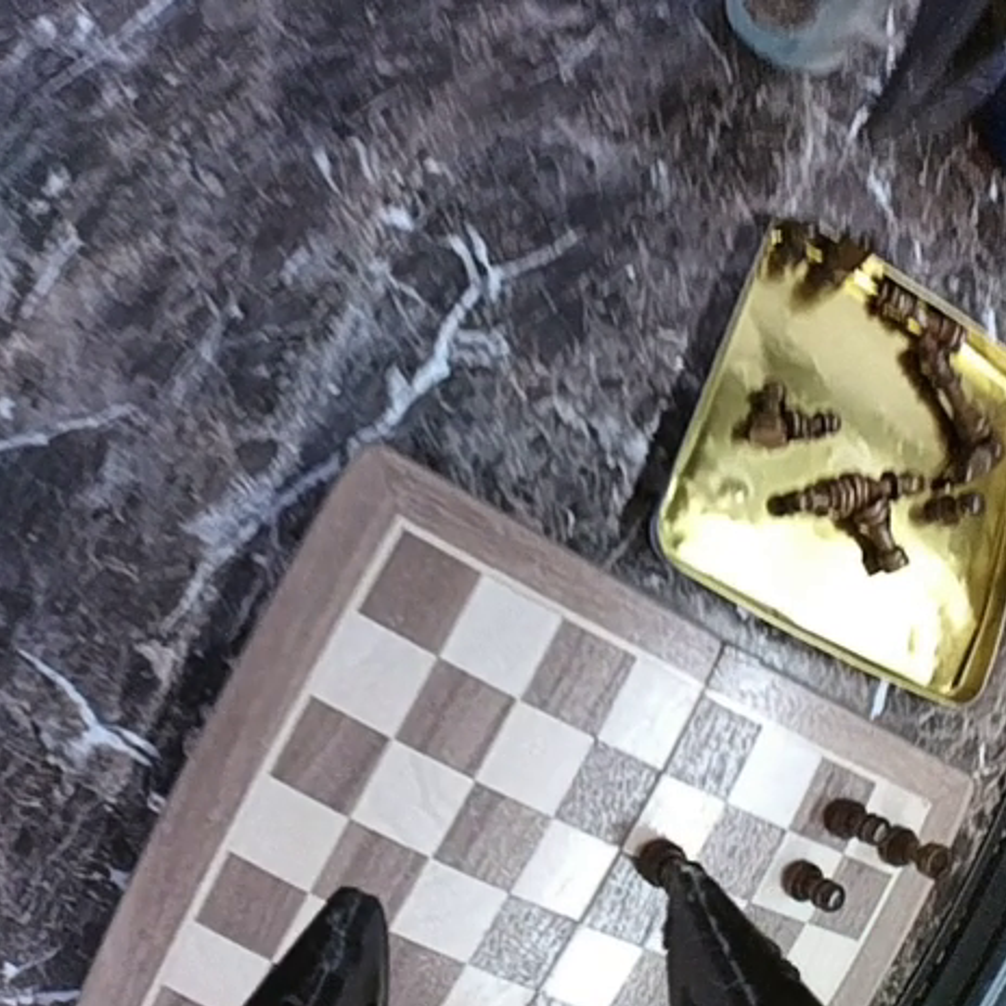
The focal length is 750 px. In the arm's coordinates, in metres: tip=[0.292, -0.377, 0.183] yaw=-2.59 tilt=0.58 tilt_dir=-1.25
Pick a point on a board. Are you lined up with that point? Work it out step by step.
Board: at (458, 720)
Where the gripper would land: (460, 753)
Offset right in the image ~ 0.000 m
Offset up in the image ~ 0.011 m
Image right, in the arm's axes = (cos(yaw), sin(yaw)) = (cos(-2.59), sin(-2.59)) = (-0.852, -0.524)
Image up, in the arm's axes = (-sin(yaw), cos(yaw)) = (0.524, -0.852)
Move = offset right * image right + offset up * image up = 0.000 * (-0.852, -0.524) + 0.011 * (0.524, -0.852) = (0.006, -0.009) m
New position = tip + move = (0.292, -0.377) + (0.006, -0.009) = (0.298, -0.386) m
Length of the move = sqrt(0.006**2 + (-0.009)**2) = 0.011 m
Lined up (within 0.02 m)? 0.011 < 0.02, so yes
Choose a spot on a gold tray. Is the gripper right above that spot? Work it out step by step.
Gold tray: at (922, 627)
Where the gripper would land: (460, 753)
Offset right in the image ~ 0.202 m
Offset up in the image ~ 0.033 m
Image right, in the arm's axes = (cos(yaw), sin(yaw)) = (cos(-2.59), sin(-2.59)) = (-0.852, -0.524)
Image up, in the arm's axes = (-sin(yaw), cos(yaw)) = (0.524, -0.852)
Move = offset right * image right + offset up * image up = 0.202 * (-0.852, -0.524) + 0.033 * (0.524, -0.852) = (-0.155, -0.134) m
New position = tip + move = (0.292, -0.377) + (-0.155, -0.134) = (0.137, -0.511) m
Length of the move = sqrt((-0.155)**2 + (-0.134)**2) = 0.205 m
Lined up (within 0.02 m)? 0.205 >= 0.02, so no
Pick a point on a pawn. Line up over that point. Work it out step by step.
Pawn: at (805, 883)
Where the gripper would land: (460, 753)
Offset right in the image ~ 0.123 m
Offset up in the image ~ -0.058 m
Image right, in the arm's axes = (cos(yaw), sin(yaw)) = (cos(-2.59), sin(-2.59)) = (-0.852, -0.524)
Image up, in the arm's axes = (-sin(yaw), cos(yaw)) = (0.524, -0.852)
Move = offset right * image right + offset up * image up = 0.123 * (-0.852, -0.524) + (-0.058) * (0.524, -0.852) = (-0.135, -0.015) m
New position = tip + move = (0.292, -0.377) + (-0.135, -0.015) = (0.157, -0.392) m
Length of the move = sqrt((-0.135)**2 + (-0.015)**2) = 0.136 m
Already lined up (within 0.02 m)? 0.136 >= 0.02, so no
